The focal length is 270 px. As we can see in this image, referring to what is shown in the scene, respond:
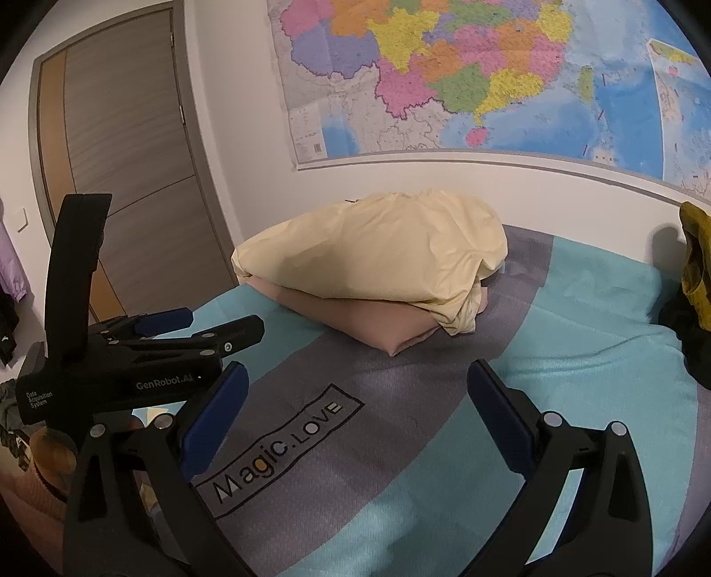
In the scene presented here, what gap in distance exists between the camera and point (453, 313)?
0.214 meters

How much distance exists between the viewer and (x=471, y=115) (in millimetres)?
363

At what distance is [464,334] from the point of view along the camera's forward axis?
0.260 meters

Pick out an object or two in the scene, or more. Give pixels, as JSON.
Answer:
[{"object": "olive garment", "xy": [696, 262]}, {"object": "grey door", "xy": [125, 178]}]

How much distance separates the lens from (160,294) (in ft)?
3.614

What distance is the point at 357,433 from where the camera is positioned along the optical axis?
0.193 m

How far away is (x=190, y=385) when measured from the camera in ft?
0.341

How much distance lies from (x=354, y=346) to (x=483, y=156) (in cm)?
39.2

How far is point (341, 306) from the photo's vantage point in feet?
0.919

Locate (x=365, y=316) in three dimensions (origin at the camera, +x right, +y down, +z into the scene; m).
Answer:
(0.011, 0.022, 0.261)

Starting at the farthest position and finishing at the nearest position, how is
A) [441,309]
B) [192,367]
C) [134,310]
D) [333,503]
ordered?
[134,310] > [441,309] > [333,503] > [192,367]

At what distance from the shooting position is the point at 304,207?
0.830m

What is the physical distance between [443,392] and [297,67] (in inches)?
32.31

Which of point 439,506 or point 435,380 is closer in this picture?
point 439,506

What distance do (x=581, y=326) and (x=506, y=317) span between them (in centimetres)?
9.3

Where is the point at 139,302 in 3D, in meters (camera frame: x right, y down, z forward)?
(-1.030, 0.040, 1.016)

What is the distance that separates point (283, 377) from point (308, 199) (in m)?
0.658

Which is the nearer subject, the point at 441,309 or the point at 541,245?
the point at 441,309
